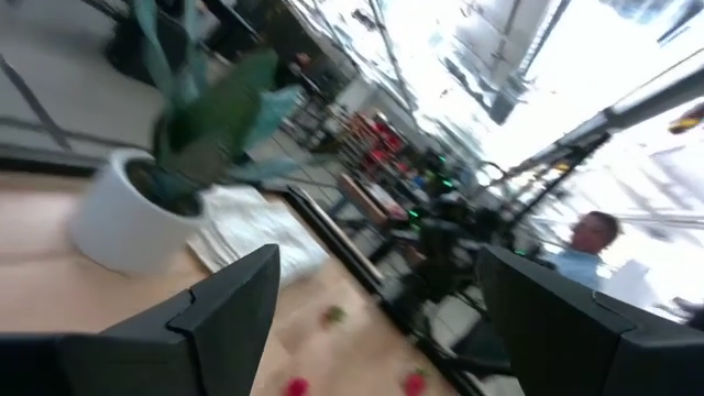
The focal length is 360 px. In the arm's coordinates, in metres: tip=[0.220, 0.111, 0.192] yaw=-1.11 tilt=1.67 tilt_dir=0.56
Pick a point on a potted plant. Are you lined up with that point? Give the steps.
Potted plant: pixel (140, 213)
Spot straight below the gripper: below the picture
Gap right in the picture ~ -0.115 m
Gap up in the picture ~ 0.181 m
Picture right, in the arm's axes = (cos(yaw), sin(yaw)) = (cos(-1.11), sin(-1.11)) = (0.445, -0.896)
Picture up, in the arm's axes = (-sin(yaw), cos(yaw)) = (0.896, 0.445)
Move = gap right * picture right + gap up * picture up = -0.115 * (0.445, -0.896) + 0.181 * (0.896, 0.445) = (0.111, 0.184) m
Target = tip + move = (0.220, 0.111) + (0.111, 0.184) = (0.331, 0.295) m
Distance to move = sqrt(0.111**2 + 0.184**2) = 0.215 m
Lined up (within 0.02 m)? 0.215 >= 0.02, so no
